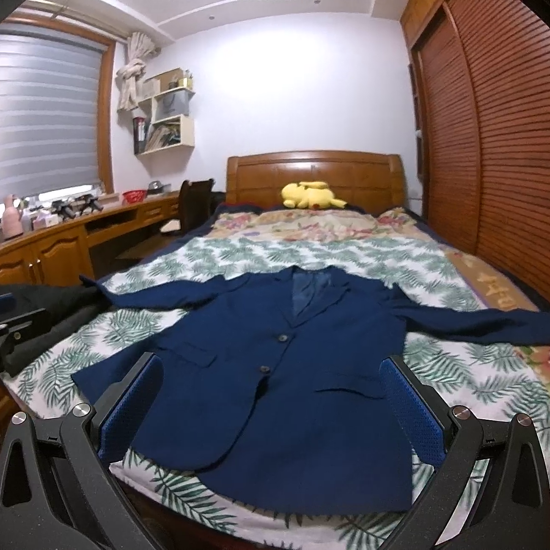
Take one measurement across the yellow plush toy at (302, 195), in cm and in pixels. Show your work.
Physical size ≈ 38.7 cm
Edges: (281, 195), (334, 195)
Size in the image = 334 - 281 = 53 px
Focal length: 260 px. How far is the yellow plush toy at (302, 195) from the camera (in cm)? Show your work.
Distance = focal length * physical size / size in the image = 260 * 38.7 / 53 = 189.8 cm
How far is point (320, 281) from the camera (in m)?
0.74
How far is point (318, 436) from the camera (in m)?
0.26
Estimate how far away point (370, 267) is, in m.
0.81
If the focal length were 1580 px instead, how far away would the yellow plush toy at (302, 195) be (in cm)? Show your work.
Distance = focal length * physical size / size in the image = 1580 * 38.7 / 53 = 1153.7 cm
